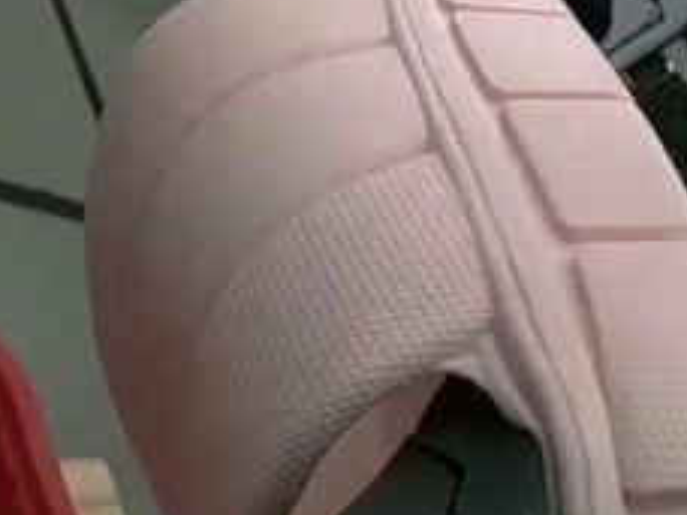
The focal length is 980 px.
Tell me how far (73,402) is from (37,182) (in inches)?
25.43

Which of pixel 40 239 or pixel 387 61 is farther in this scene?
pixel 40 239

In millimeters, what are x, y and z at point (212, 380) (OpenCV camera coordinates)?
(-11, 11, 92)

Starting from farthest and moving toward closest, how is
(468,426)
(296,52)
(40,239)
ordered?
1. (40,239)
2. (296,52)
3. (468,426)

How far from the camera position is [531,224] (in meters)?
0.08

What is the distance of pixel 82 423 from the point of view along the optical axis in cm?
232.4

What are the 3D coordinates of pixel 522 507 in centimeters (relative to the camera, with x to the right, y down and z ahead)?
(1.2, 1.7, 6.6)

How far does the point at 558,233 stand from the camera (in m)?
0.08

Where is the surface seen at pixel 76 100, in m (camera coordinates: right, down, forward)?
(-0.778, -0.472, 3.069)

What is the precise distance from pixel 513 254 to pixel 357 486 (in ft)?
0.08

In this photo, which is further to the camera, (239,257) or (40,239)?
(40,239)

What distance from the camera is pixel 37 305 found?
2.42 metres

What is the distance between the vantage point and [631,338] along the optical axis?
0.08 meters

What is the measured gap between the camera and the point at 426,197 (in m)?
0.09

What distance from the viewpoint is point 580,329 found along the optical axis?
7.8cm

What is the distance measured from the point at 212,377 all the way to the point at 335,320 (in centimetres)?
1.5

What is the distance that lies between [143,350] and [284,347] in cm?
2.4

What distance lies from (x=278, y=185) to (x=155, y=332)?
21 millimetres

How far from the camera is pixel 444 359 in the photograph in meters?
0.08

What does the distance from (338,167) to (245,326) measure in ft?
0.05

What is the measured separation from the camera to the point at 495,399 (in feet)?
0.26

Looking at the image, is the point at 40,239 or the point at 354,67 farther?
the point at 40,239

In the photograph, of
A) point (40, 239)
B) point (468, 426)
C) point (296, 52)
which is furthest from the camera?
point (40, 239)
